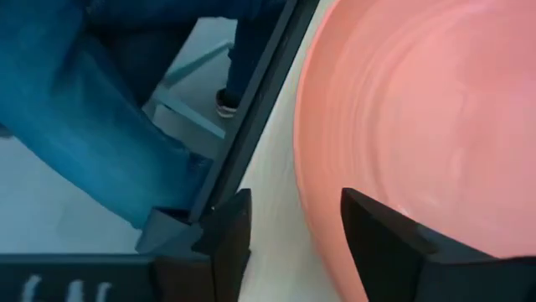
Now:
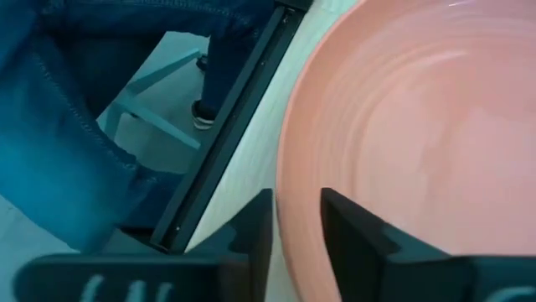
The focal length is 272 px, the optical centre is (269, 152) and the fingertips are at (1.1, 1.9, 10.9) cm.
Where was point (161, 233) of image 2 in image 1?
[198, 212]
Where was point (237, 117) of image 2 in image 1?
[262, 100]
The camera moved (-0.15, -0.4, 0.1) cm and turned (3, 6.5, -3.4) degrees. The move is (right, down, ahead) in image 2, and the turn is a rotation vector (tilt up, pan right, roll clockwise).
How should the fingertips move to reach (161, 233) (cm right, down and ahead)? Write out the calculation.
Same point in image 1: (198, 212)
Lens distortion: small
Corrected for the turn = (198, 212) rotated by (-3, -6.5, 3.4) degrees = (159, 224)
Shift in y = 224 − 233 = -9 px, too small to triangulate
Depth ≈ 14.9 cm
Right of the camera = (x − centre x) × depth ÷ focal length = (161 − 269) × 14.9 ÷ 272 = -5.9 cm
Down from the camera = (y − centre y) × depth ÷ focal length = (233 − 152) × 14.9 ÷ 272 = 4.4 cm
From the fingertips = (right, down, depth) − fingertips = (-5.9, 4.4, 14.9) − (1.1, 1.9, 10.9) = (-7.0, 2.5, 4.0) cm
Would the fingertips close on that exact spot? no
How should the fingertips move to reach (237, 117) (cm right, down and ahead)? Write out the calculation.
Same point in image 1: (262, 100)
Lens distortion: small
Corrected for the turn = (262, 100) rotated by (-3, -6.5, 3.4) degrees = (234, 113)
Shift in y = 113 − 117 = -4 px, too small to triangulate
Depth ≈ 17.0 cm
Right of the camera = (x − centre x) × depth ÷ focal length = (237 − 269) × 17.0 ÷ 272 = -2.0 cm
Down from the camera = (y − centre y) × depth ÷ focal length = (117 − 152) × 17.0 ÷ 272 = -2.2 cm
From the fingertips = (right, down, depth) − fingertips = (-2.0, -2.2, 17.0) − (1.1, 1.9, 10.9) = (-3.1, -4.1, 6.1) cm
Would the fingertips close on that exact spot? no
